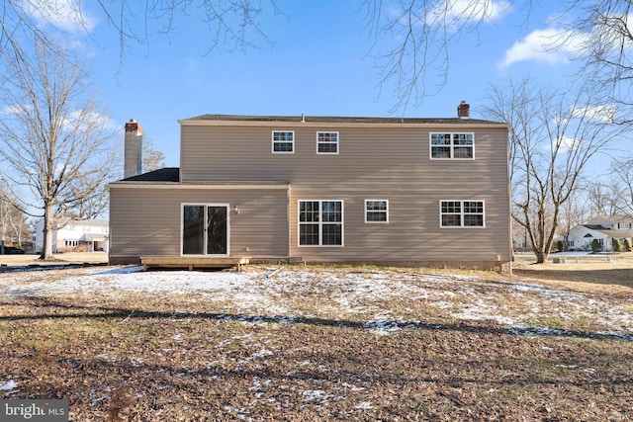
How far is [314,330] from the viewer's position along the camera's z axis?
6039 millimetres

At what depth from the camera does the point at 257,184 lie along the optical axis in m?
13.4

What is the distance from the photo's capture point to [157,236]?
13.2m

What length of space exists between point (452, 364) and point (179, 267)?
972 cm

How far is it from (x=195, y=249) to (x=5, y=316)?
22.3 feet

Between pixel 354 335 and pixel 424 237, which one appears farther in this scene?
pixel 424 237

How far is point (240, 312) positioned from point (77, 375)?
296 cm

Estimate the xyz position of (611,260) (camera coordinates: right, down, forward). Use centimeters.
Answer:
(2140, 359, 2802)

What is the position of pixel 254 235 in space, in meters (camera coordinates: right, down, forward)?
(-2.15, 0.86, 13.42)

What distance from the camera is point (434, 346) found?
5.37 metres

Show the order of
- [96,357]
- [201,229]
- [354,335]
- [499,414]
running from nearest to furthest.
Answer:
[499,414] < [96,357] < [354,335] < [201,229]

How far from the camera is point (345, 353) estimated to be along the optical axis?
5.07 m

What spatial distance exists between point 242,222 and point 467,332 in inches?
354

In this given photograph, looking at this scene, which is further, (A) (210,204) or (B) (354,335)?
(A) (210,204)

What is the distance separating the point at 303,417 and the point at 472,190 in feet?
42.6

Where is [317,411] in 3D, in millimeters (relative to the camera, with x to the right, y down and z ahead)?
(13, 1816, 3496)

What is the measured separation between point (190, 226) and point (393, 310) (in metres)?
8.47

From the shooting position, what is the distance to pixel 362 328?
20.4ft

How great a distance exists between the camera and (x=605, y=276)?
55.7 feet

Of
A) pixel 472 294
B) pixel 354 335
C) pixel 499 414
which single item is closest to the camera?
pixel 499 414

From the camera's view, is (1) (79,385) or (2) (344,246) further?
(2) (344,246)

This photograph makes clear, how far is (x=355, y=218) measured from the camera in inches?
565

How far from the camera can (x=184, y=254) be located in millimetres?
13227
